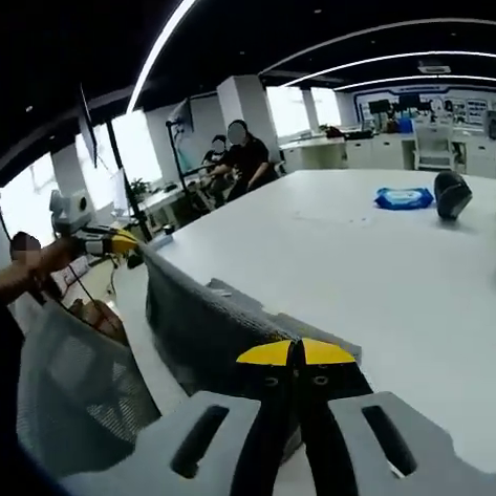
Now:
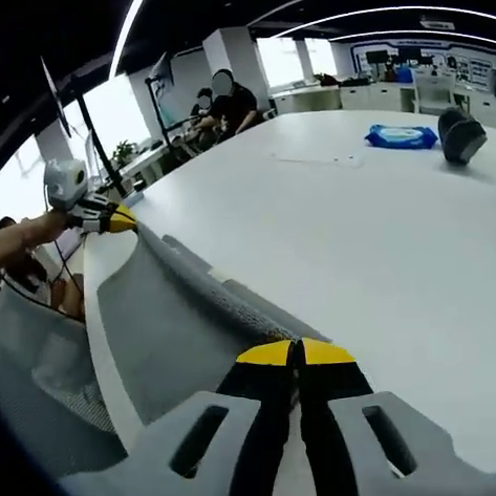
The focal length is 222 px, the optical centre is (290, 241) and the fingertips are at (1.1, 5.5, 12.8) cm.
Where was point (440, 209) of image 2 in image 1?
[433, 259]
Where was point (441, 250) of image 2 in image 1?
[433, 289]
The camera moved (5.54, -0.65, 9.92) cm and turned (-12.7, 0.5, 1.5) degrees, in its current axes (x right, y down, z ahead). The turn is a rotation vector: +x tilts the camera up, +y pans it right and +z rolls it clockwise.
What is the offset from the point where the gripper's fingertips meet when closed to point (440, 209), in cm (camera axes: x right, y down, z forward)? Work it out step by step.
Same point in image 1: (433, 259)
Lens distortion: too large to triangulate
Depth ≈ 26.1 cm
Right of the camera ≈ 21.5 cm
Down from the camera ≈ -4.6 cm
Offset = (right, down, depth) - fingertips = (21.5, -4.6, 26.1) - (1.1, 5.5, 12.8) = (20.4, -10.1, 13.3) cm
Between the fingers? no
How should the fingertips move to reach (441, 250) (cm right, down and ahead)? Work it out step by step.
Same point in image 1: (433, 289)
Lens distortion: too large to triangulate
Depth ≈ 21.1 cm
Right of the camera ≈ 17.4 cm
Down from the camera ≈ 1.0 cm
Offset = (right, down, depth) - fingertips = (17.4, 1.0, 21.1) - (1.1, 5.5, 12.8) = (16.3, -4.5, 8.3) cm
Between the fingers? no
